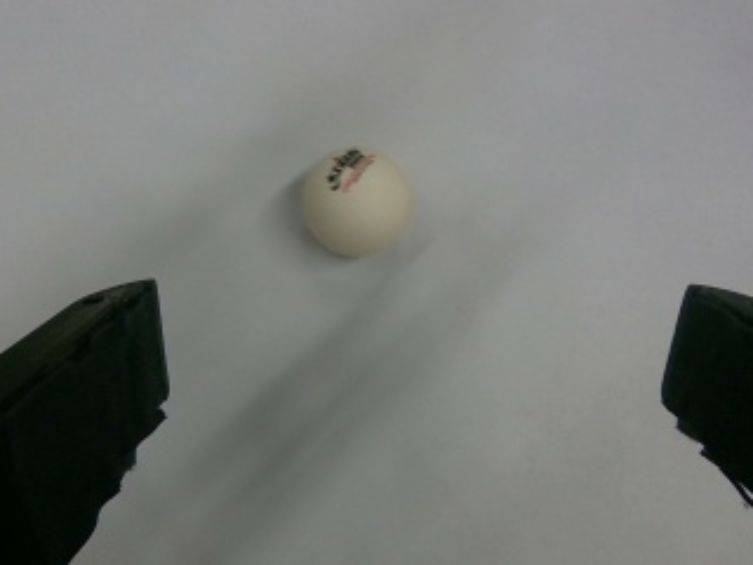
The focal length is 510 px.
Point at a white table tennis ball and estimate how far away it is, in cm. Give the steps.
Pixel: (354, 194)
Opposite edges: (309, 225), (400, 179)
Apparent span = sqrt((400 - 309)^2 + (225 - 179)^2) = 102 px
Physical span ≈ 3.5 cm
Depth = focal length * physical span / apparent span = 510 * 3.5 / 102 = 17.5 cm
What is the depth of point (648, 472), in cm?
19.6
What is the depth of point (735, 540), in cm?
19.2
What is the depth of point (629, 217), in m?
0.217
